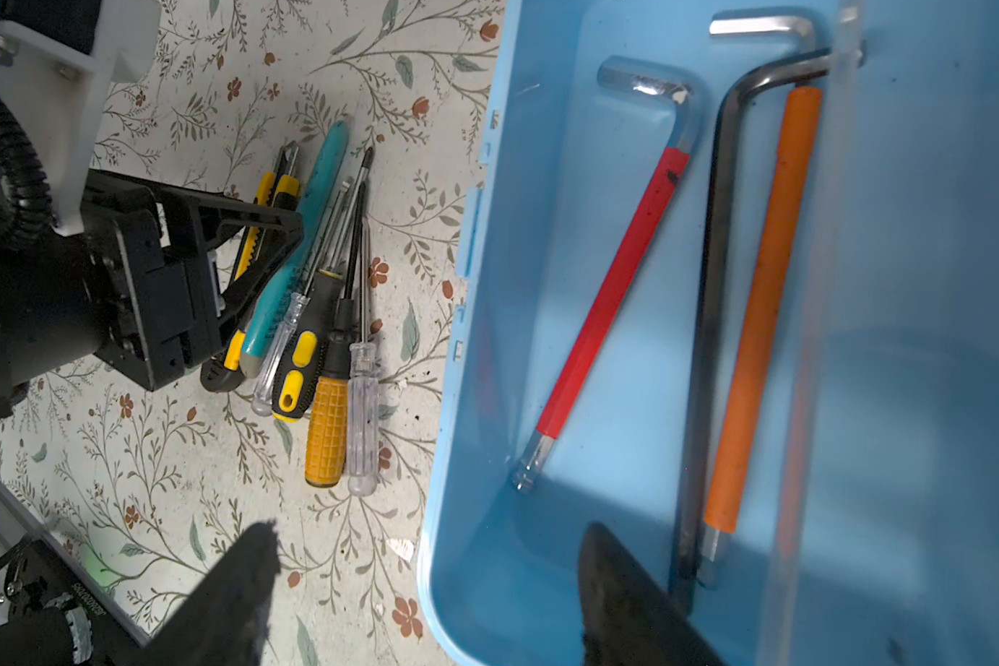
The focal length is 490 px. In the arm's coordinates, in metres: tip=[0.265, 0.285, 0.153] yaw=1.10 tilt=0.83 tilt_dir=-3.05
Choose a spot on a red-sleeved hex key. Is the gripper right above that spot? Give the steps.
Red-sleeved hex key: at (613, 295)
Where the gripper would land: (582, 458)
Offset right in the picture ≈ 0.020 m
Offset up in the picture ≈ 0.065 m
Picture right, in the arm's axes = (cos(yaw), sin(yaw)) = (cos(1.10), sin(1.10)) = (0.454, 0.891)
Picture up, in the arm's axes = (-sin(yaw), cos(yaw)) = (-0.891, 0.454)
Move = offset right × picture right + offset up × picture up = 0.020 × (0.454, 0.891) + 0.065 × (-0.891, 0.454) = (-0.049, 0.047) m
New position = tip + move = (0.265, 0.285) + (-0.049, 0.047) = (0.216, 0.332) m
Length of the move = √((-0.049)² + 0.047²) = 0.068 m
Lined up (within 0.02 m)? 0.068 ≥ 0.02, so no
